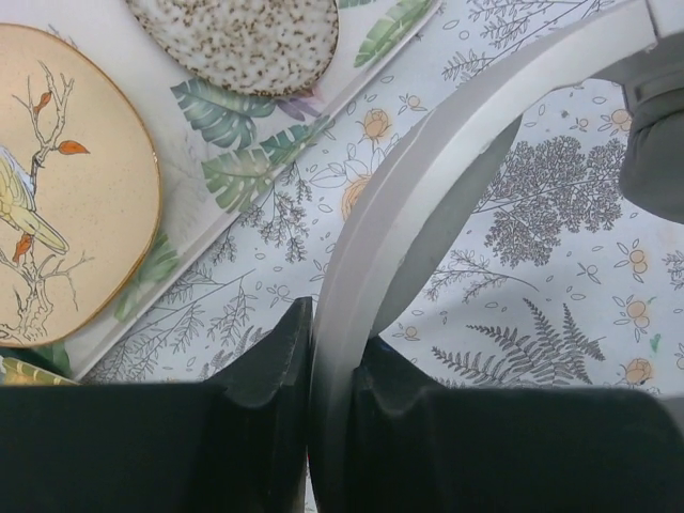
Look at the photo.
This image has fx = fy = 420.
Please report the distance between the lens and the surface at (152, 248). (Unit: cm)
29.3 centimeters.
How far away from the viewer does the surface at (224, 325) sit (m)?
0.301 meters.
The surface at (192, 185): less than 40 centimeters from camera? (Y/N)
Y.
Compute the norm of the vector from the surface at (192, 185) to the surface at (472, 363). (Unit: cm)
23.2 centimeters.
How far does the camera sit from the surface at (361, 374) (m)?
0.084 meters.
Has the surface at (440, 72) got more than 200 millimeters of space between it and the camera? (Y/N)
Y.
